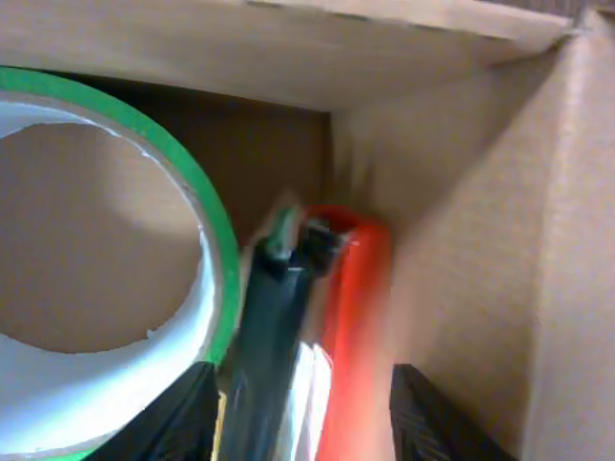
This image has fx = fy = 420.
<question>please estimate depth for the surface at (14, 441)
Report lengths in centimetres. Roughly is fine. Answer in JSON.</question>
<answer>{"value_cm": 10}</answer>
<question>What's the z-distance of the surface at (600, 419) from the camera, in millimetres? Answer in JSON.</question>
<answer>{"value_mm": 73}</answer>
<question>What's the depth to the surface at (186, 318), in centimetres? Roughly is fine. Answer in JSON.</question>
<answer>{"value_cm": 13}</answer>
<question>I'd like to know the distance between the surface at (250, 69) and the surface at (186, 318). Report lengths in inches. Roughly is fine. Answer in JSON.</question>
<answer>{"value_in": 3}</answer>
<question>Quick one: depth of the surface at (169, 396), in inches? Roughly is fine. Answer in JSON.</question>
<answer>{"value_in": 3}</answer>
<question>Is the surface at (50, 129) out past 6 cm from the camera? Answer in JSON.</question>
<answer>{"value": true}</answer>
